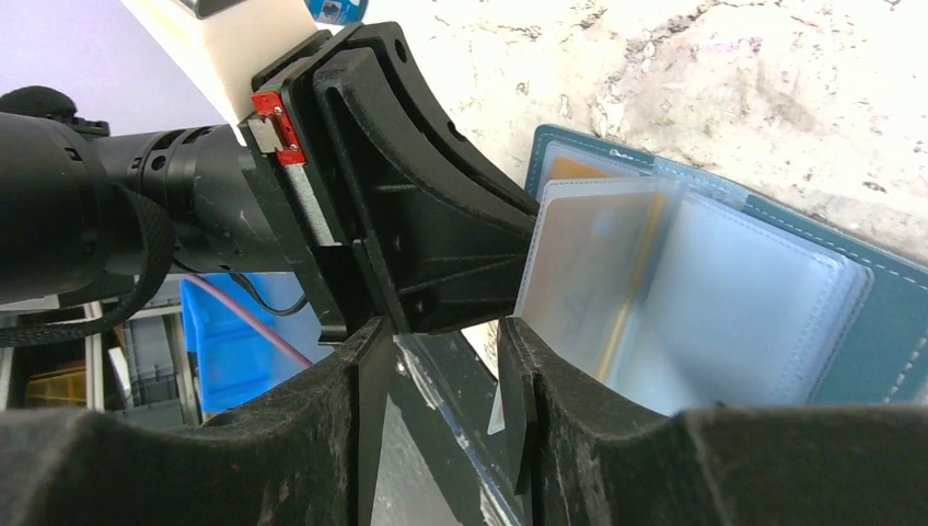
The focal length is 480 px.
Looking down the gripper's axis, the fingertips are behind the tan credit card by 75 mm.
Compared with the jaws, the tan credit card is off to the right.
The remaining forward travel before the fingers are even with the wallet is 6 mm.
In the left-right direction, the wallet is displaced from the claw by 81 mm to the right.
